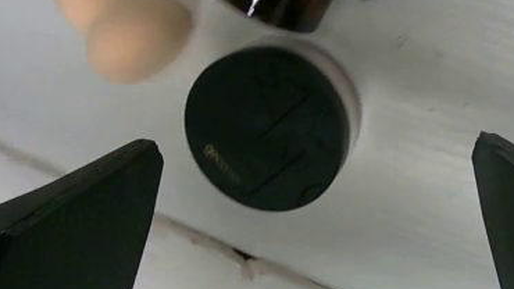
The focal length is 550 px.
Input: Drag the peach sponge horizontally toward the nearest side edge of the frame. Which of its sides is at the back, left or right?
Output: right
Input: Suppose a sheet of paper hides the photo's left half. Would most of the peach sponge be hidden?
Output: yes
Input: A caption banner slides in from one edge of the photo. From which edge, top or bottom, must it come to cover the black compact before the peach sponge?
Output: bottom
